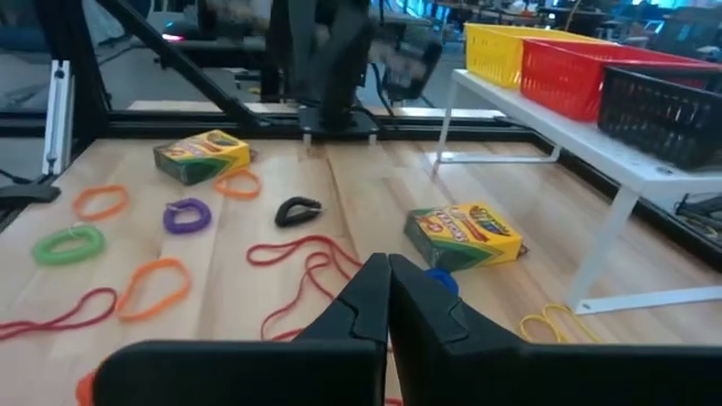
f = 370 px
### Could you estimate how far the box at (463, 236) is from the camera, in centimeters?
35.7 centimeters

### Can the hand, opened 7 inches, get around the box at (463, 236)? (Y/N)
Y

